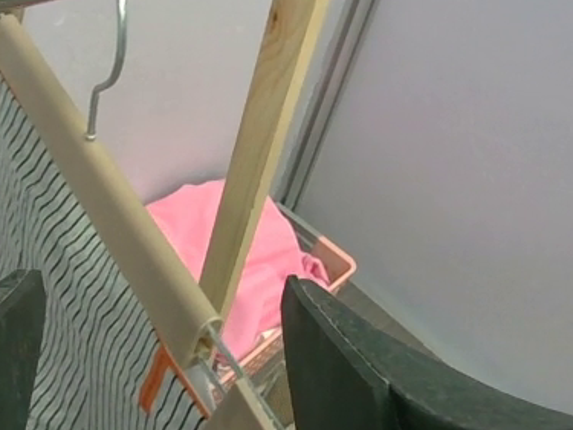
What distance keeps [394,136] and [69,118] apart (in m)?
0.684

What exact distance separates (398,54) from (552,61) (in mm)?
183

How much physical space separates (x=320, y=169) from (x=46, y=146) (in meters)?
0.727

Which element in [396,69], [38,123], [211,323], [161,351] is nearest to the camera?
[211,323]

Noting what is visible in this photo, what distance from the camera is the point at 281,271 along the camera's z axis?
0.817 metres

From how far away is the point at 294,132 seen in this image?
0.968 m

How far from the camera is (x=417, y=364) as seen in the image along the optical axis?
0.097 m

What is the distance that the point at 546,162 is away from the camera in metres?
0.789

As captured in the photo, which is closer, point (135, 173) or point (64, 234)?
point (64, 234)

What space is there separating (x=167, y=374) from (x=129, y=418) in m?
0.046

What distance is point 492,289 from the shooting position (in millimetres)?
884

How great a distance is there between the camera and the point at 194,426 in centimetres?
23.0

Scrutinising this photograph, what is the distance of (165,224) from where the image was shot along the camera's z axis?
2.538 feet

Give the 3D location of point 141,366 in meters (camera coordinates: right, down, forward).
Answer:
(-0.058, 0.061, 0.259)

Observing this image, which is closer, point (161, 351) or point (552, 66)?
point (161, 351)

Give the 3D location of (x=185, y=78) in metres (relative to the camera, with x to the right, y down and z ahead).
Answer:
(-0.113, -0.150, 0.722)

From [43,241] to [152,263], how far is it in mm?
100

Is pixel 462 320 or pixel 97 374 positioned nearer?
pixel 97 374

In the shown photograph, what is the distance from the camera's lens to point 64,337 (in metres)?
0.316

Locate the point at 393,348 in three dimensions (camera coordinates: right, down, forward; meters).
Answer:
(0.015, 0.020, 0.104)

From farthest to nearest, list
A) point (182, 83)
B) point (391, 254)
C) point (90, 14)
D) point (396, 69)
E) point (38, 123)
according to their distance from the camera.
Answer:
point (391, 254), point (396, 69), point (182, 83), point (90, 14), point (38, 123)

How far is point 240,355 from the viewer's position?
0.701 meters

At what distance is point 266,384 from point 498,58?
17.78 inches
